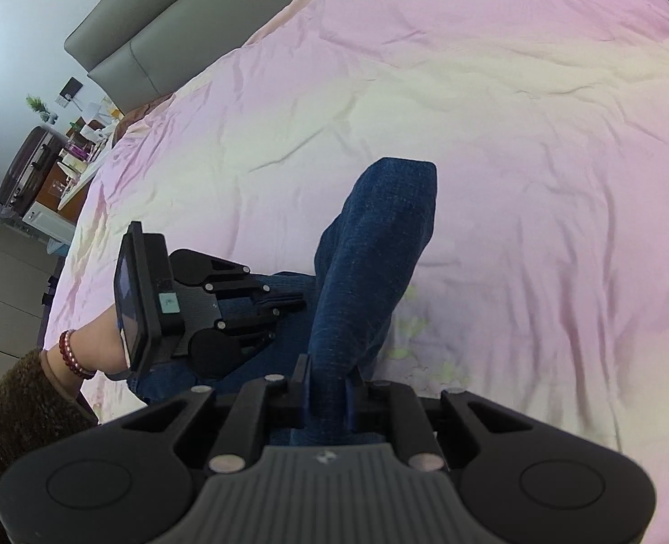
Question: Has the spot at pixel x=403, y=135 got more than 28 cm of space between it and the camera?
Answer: yes

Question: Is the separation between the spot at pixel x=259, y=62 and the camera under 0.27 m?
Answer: no

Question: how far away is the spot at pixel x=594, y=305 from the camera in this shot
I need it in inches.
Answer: ~10.0 in

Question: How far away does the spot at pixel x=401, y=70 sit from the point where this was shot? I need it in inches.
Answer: ~17.8 in

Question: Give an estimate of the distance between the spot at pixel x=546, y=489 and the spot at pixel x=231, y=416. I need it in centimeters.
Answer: ~7.1 cm

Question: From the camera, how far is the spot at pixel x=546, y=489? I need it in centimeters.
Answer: ~4.2 cm

